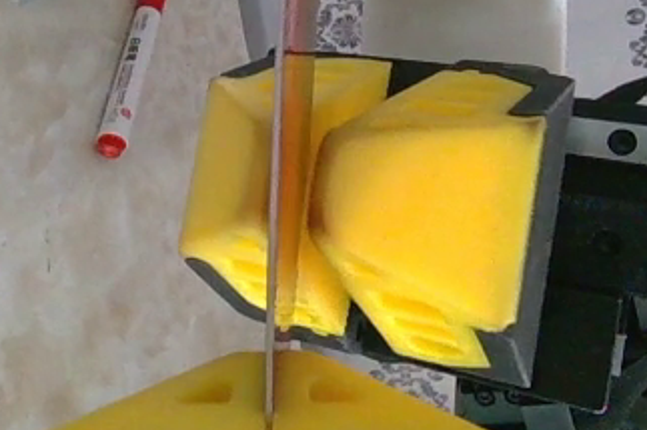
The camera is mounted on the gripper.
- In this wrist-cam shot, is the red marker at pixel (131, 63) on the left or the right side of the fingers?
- Relative to my fingers, the red marker at pixel (131, 63) is on my left.
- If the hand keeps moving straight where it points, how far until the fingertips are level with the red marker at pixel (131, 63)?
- The forward distance from the fingertips along the tool axis to the red marker at pixel (131, 63) is 35 centimeters.
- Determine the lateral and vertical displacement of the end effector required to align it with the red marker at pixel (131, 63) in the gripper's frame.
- The sideways and vertical offset from the gripper's axis to the red marker at pixel (131, 63) is 8 centimeters left and 10 centimeters down.
